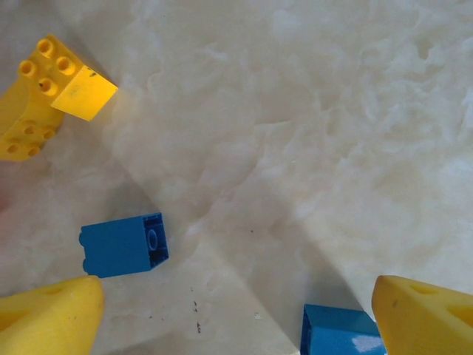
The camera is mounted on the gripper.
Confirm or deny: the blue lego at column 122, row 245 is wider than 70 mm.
No.

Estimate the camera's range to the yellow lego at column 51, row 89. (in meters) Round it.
It's about 0.16 m away.

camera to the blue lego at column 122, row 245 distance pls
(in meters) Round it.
Estimated at 0.17 m.

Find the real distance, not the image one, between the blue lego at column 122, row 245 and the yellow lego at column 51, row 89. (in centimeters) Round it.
It comes to 10 cm.

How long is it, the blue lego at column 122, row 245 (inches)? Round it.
I'd say 2 in.

